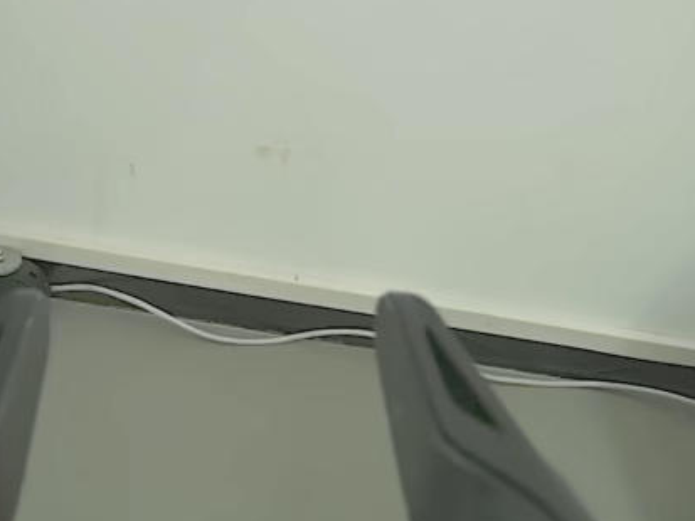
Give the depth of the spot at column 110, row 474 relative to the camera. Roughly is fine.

Around 24 inches.

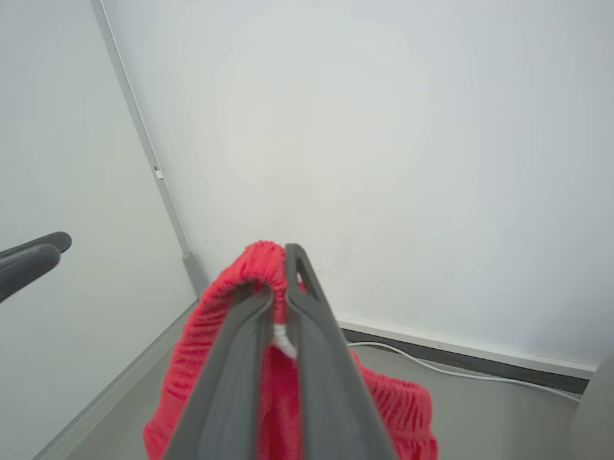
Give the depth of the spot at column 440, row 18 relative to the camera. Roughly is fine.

Around 16 inches.

